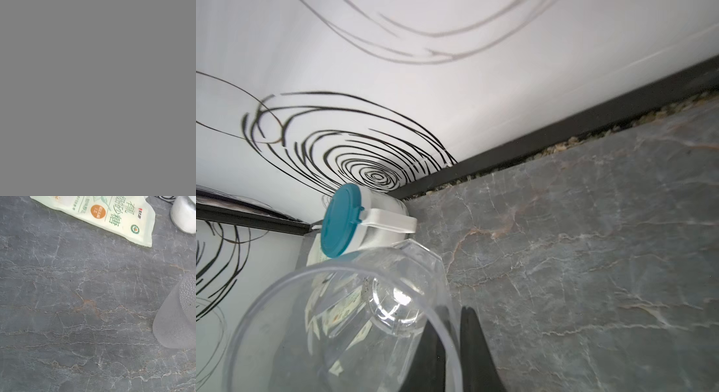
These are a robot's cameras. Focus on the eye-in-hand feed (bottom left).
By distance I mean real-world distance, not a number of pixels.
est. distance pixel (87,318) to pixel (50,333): 4.7 centimetres
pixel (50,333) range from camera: 21.7 centimetres
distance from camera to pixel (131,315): 23.5 centimetres
